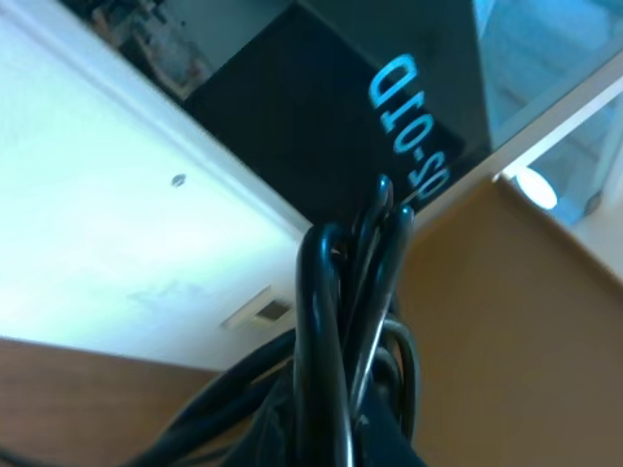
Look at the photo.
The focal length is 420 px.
1. Are the camera and pixel x=508, y=20 separated by more than 38 inches? Yes or no?
no
2. Tell me which of pixel x=146, y=397 and pixel x=288, y=68 is more distant from the lens.
pixel x=146, y=397
3. Between pixel x=606, y=226 and pixel x=103, y=376, which is nearer the lens?
pixel x=103, y=376
4. Let me know the depth of pixel x=348, y=173. Roughly is fine.
31 inches
5. Depth to pixel x=179, y=327, please. Roughly is fine.
31 inches
6. How far off is pixel x=606, y=226 from pixel x=348, y=173? Roughly is fine.
55 inches
